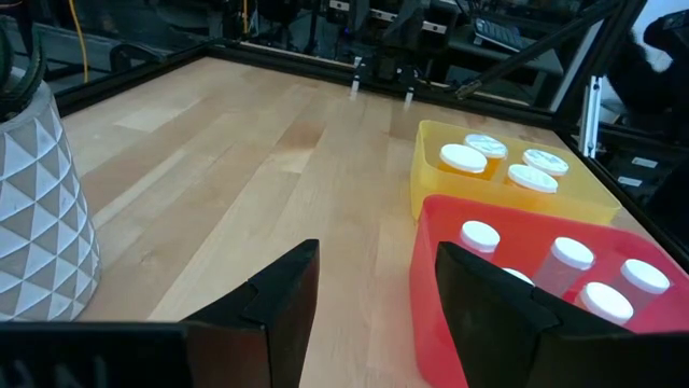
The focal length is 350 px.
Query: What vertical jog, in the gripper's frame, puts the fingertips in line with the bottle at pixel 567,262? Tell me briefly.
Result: Estimate: 70 mm down.
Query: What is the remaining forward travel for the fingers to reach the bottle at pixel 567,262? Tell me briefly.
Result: About 116 mm along the axis.
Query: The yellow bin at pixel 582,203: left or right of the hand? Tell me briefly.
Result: Confirmed: right.
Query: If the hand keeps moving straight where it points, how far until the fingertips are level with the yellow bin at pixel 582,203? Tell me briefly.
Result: 190 mm along the approach axis.
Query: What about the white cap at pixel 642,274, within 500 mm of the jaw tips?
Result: Yep
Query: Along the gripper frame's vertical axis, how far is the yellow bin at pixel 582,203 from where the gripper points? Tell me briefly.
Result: Move 53 mm down.
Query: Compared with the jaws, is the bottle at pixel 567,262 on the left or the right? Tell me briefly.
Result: Pretty sure it's right.
